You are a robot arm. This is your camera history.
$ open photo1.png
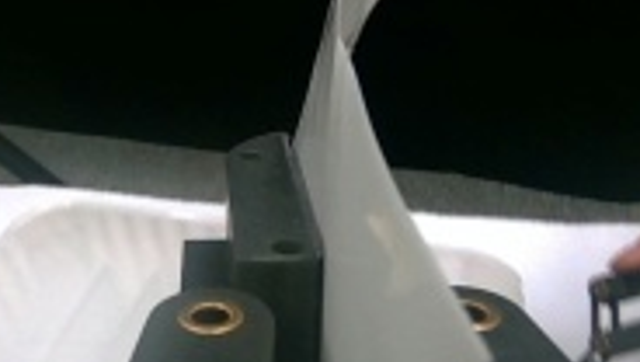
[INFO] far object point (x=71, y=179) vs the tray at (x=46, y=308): Point (x=71, y=179)
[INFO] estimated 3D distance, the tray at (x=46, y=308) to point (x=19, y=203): 7 in
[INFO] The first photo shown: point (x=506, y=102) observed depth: 54 in
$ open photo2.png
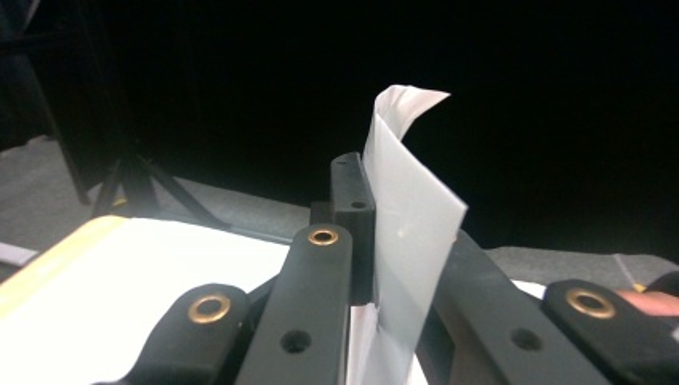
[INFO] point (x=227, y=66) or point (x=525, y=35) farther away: Point (x=227, y=66)
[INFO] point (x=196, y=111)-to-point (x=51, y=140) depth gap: 25 in
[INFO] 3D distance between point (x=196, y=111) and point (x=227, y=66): 10 in
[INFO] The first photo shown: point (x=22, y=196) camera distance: 21 in
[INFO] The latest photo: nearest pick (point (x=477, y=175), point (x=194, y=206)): Point (x=477, y=175)
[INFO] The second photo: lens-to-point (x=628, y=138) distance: 41 in
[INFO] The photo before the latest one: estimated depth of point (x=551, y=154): 55 in
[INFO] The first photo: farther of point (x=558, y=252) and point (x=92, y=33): Point (x=92, y=33)
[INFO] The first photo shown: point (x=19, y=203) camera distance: 20 in
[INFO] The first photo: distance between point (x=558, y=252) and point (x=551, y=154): 39 in
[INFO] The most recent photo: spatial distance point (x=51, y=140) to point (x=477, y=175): 95 in
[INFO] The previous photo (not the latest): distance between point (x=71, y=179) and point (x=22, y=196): 48 in
